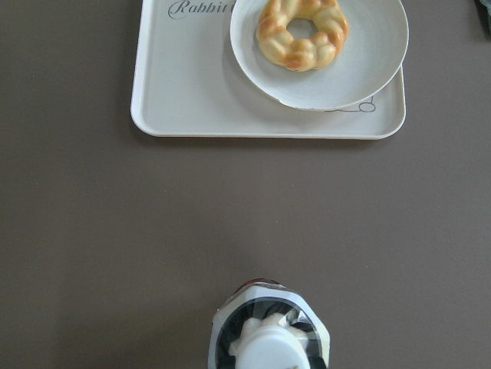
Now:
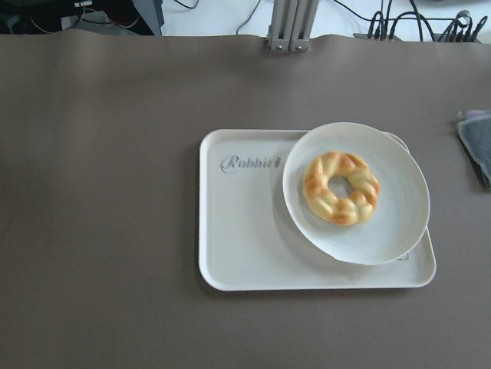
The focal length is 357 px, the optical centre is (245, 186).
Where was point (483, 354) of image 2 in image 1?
[453, 217]
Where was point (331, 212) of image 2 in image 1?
[283, 53]
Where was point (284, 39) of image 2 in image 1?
out of view
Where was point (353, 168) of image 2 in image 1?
[318, 6]
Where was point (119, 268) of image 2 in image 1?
[52, 113]
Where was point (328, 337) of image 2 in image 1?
[268, 189]
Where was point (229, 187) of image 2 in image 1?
[176, 32]
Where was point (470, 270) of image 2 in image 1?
[452, 126]
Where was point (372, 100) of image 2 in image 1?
out of view
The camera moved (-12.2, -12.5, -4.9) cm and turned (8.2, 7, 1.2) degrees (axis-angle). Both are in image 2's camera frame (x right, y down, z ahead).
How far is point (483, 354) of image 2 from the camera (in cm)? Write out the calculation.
Match in image 1: (453, 217)
Lens distortion: small
With the camera's turn undone = (453, 217) rotated by (-8.2, -7, -1.2) degrees = (403, 262)
Disparity in y = 262 - 354 = -92 px
Pixels from centre = 262 - 186 = 76 px
Depth = (focal length * move down - pixels from centre * move ahead) / disparity = (357 * (-12.5) - 76 * (-4.9)) / (-92) = (-4462.5 - (-372.4)) / (-92) = -4090.1 / (-92) = 44.5 cm
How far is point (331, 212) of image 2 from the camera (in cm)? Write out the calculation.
Match in image 1: (283, 53)
Lens distortion: small
With the camera's turn undone = (283, 53) rotated by (-8.2, -7, -1.2) degrees = (236, 109)
Disparity in y = 109 - 212 = -103 px
Pixels from centre = 109 - 186 = -77 px
Depth = (focal length * move down - pixels from centre * move ahead) / disparity = (357 * (-12.5) - (-77) * (-4.9)) / (-103) = (-4462.5 - 377.3) / (-103) = -4839.8 / (-103) = 47.0 cm
